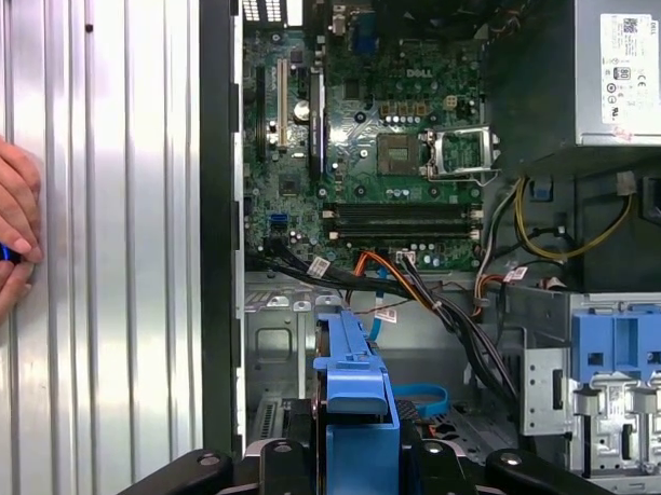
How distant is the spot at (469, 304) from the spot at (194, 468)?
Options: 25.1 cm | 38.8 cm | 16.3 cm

38.8 cm

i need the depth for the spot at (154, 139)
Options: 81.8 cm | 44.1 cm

44.1 cm

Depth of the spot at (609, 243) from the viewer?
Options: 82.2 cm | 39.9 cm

39.9 cm

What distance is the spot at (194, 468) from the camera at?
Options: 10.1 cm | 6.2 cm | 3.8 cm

10.1 cm

